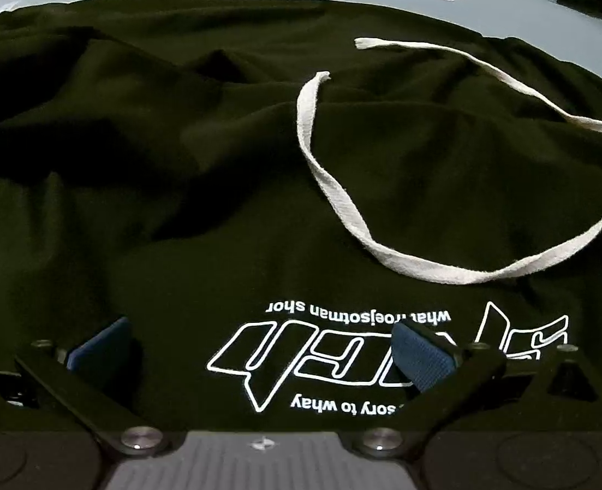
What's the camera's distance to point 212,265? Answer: 17.3 centimetres.
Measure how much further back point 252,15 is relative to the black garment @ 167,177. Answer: 19.5 centimetres.
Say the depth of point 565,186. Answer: 18.9 centimetres.
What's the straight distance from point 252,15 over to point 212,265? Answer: 32.1 centimetres.
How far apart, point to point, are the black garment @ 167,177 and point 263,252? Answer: 5.7 centimetres.
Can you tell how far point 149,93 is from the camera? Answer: 19.2 centimetres.
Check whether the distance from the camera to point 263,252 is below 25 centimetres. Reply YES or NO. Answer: YES.
